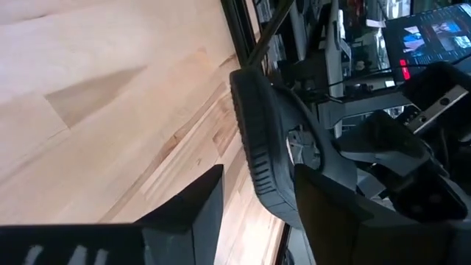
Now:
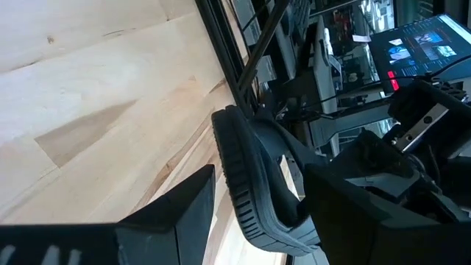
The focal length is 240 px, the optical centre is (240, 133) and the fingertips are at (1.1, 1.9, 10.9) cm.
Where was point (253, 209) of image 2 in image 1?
[269, 169]
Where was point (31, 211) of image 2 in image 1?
[41, 169]
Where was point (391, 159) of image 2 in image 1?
[402, 139]
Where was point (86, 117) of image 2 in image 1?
[96, 79]
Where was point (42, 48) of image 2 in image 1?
[50, 2]
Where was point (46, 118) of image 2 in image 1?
[56, 76]
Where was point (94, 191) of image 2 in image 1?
[102, 155]
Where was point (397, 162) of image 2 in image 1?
[407, 142]
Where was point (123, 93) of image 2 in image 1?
[133, 58]
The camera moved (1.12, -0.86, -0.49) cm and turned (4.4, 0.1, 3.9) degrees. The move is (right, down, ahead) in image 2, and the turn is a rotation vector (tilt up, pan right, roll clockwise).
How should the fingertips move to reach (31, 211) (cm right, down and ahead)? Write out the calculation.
Same point in image 1: (41, 169)
Lens distortion: small
With the camera's turn undone = (41, 169) rotated by (-4.4, -0.1, -3.9) degrees = (41, 202)
Shift in x = 41 - 31 = 10 px
Pixels from centre = 41 - 240 = -199 px
Depth = (focal length · move right - pixels from centre · move ahead) / shift = (240 · 1.12 - (-199) · (-0.49)) / 10 = (268.8 - 97.51) / 10 = 171.29 / 10 = 17.1 cm
Right of the camera ≈ -15.1 cm
Down from the camera ≈ 5.7 cm
From the fingertips = (right, down, depth) - fingertips = (-15.1, 5.7, 17.1) - (1.1, 1.9, 10.9) = (-16.2, 3.8, 6.2) cm
Is that point where the fingertips would close? no
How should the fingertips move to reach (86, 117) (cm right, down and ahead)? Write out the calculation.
Same point in image 1: (96, 79)
Lens distortion: small
With the camera's turn undone = (96, 79) rotated by (-4.4, -0.1, -3.9) degrees = (95, 108)
Shift in x = 95 - 86 = 9 px, too small to triangulate
Estimated depth ≈ 23.0 cm
Right of the camera = (x - centre x) · depth / focal length = (86 - 240) · 23.0 / 240 = -14.8 cm
Down from the camera = (y - centre y) · depth / focal length = (117 - 133) · 23.0 / 240 = -1.5 cm
From the fingertips = (right, down, depth) - fingertips = (-14.8, -1.5, 23.0) - (1.1, 1.9, 10.9) = (-15.9, -3.4, 12.1) cm
Is that point where the fingertips would close? no
